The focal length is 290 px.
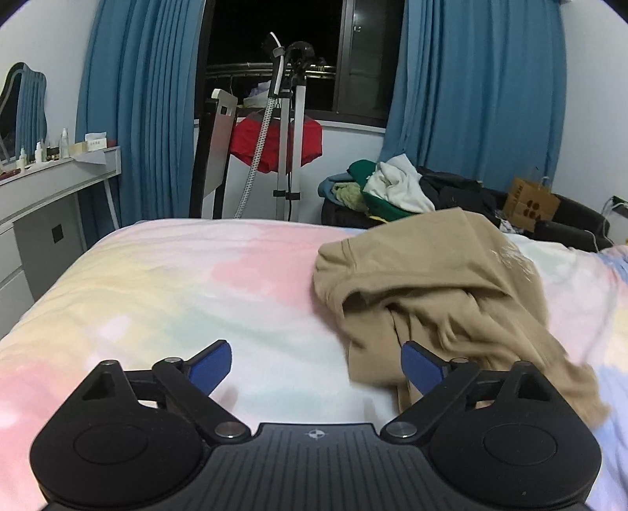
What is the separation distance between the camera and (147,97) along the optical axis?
1193mm

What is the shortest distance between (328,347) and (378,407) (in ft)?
0.26

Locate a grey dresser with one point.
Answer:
(50,196)

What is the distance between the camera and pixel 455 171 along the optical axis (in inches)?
59.57

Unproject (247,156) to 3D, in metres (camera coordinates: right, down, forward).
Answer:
(-0.286, -0.489, 1.130)

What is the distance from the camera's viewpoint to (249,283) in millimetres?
345

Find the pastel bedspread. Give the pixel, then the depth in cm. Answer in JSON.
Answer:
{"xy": [188, 283], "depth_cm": 31.9}

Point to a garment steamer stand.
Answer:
[287,149]

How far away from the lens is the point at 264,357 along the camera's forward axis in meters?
0.25

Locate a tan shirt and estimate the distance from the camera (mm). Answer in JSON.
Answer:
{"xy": [443, 290], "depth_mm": 261}

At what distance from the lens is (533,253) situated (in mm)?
531

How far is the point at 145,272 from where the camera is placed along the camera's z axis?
31.8 centimetres

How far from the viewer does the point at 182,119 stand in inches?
50.72

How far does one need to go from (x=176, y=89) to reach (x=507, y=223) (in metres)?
1.91

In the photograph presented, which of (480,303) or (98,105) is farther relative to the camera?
(98,105)

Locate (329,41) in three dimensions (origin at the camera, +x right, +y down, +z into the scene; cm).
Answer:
(7.8, -137.7, 133.5)

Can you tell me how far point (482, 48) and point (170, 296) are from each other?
1.96m

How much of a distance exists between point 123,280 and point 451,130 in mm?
1692

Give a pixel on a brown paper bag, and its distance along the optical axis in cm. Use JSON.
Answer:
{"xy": [530, 204], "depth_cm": 134.8}

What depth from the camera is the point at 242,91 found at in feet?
5.83

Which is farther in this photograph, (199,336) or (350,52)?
(350,52)

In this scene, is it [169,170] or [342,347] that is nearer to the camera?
[342,347]
